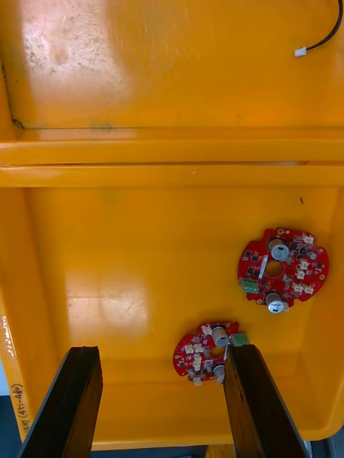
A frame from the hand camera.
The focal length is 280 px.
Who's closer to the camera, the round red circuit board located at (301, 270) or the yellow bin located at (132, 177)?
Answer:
the yellow bin
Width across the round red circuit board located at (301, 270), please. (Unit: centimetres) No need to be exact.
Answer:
9 centimetres
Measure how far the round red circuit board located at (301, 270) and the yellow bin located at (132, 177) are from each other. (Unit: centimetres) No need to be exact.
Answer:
20 centimetres
